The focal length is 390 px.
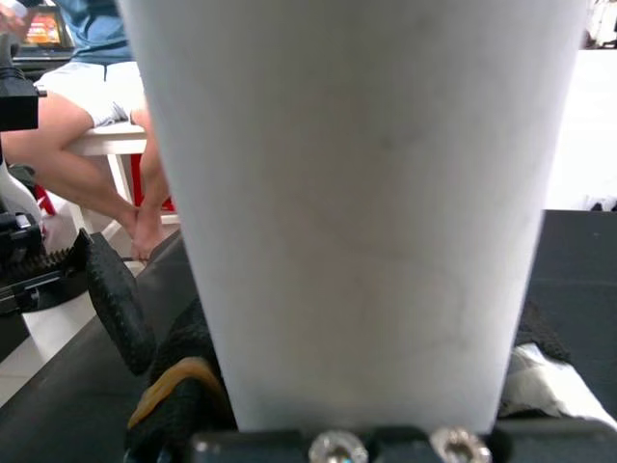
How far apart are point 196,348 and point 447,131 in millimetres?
52

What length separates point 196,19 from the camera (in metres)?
0.043

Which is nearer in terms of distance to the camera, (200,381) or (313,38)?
(313,38)

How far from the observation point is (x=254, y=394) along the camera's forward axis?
60 mm

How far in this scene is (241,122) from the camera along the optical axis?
45 mm

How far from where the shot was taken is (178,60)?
0.046 m

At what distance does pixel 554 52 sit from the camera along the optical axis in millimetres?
44

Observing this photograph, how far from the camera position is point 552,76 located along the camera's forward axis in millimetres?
45

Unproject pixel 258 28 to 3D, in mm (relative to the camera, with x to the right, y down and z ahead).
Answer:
(-5, -21, 41)

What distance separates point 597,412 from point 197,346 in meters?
0.064

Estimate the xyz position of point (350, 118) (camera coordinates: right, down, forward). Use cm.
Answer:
(0.5, -1.2, 4.3)

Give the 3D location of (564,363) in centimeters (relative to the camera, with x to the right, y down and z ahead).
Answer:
(4.1, 2.2, 6.2)

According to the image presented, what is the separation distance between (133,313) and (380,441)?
0.126 metres

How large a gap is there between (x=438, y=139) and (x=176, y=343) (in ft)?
0.179

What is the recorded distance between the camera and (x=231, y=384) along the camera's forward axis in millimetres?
60

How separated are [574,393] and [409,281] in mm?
34

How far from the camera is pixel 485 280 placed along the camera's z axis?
54 mm

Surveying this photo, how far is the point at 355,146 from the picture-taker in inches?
1.74
